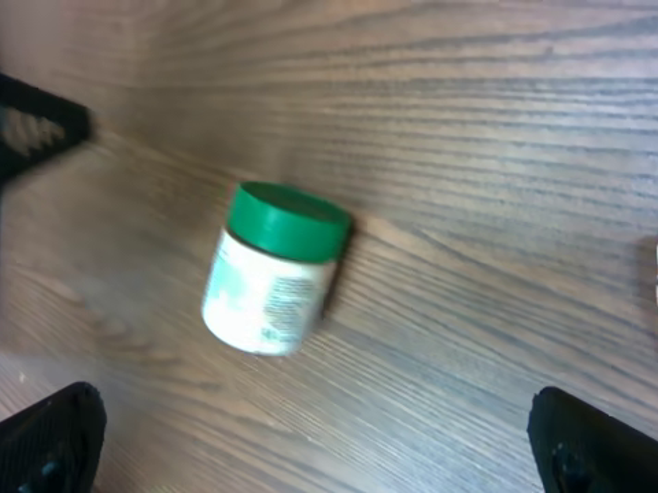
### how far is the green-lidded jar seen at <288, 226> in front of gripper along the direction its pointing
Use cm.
14 centimeters.

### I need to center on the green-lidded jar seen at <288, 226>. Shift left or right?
Left.

